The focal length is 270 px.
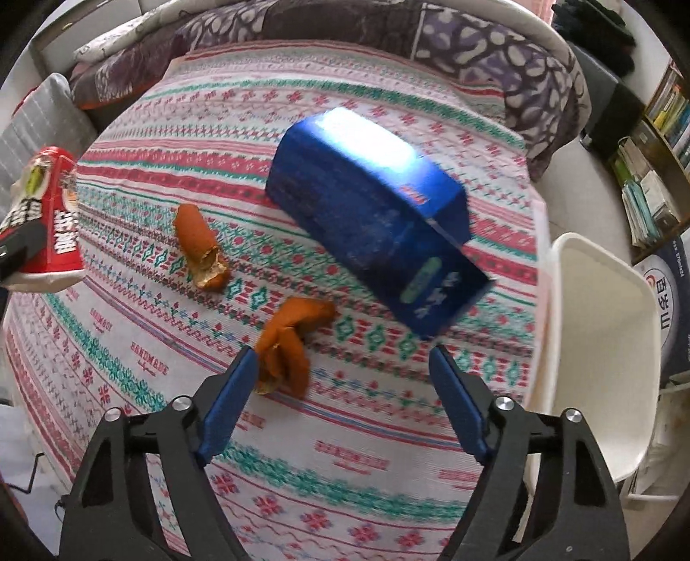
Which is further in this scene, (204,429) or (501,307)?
(501,307)

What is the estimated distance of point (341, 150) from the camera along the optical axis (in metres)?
0.132

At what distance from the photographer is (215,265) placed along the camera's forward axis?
15.1cm

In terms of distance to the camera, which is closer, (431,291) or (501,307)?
(431,291)

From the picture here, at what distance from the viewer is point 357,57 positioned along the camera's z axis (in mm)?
270

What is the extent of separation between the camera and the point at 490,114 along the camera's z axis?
0.253m

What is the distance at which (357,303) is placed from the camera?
0.497ft

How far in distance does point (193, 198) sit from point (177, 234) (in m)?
0.043

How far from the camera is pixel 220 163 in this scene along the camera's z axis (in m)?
0.194

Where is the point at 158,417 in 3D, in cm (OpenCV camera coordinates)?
(-5.9, 4.3, 6.0)

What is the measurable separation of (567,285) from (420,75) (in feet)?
1.009

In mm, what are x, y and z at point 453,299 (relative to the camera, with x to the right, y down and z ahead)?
(52, 8, 121)

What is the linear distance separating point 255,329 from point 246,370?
1.97 inches

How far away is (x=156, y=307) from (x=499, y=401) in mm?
199

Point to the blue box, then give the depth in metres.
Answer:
(380, 216), 0.128 metres

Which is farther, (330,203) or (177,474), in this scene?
(330,203)

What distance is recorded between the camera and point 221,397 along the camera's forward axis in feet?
0.250

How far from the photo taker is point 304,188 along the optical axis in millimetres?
153
